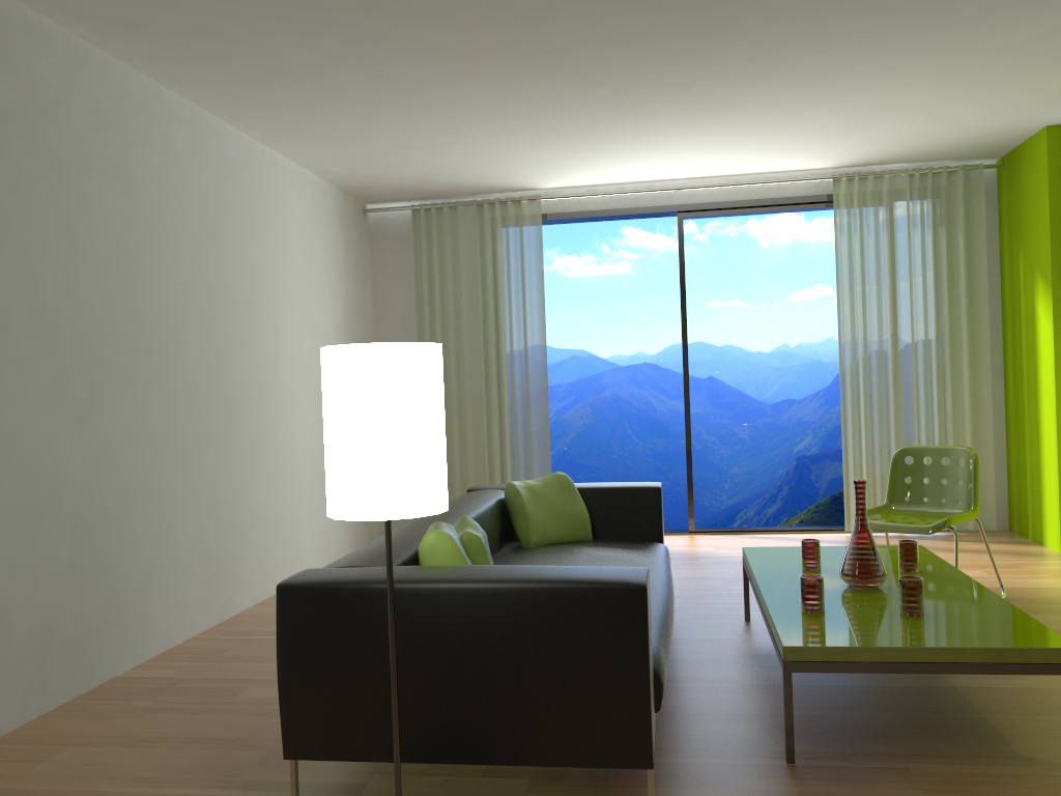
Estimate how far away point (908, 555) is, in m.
3.643
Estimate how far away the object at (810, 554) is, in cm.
379.3
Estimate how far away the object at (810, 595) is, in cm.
309.0
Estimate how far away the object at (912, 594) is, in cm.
300.5
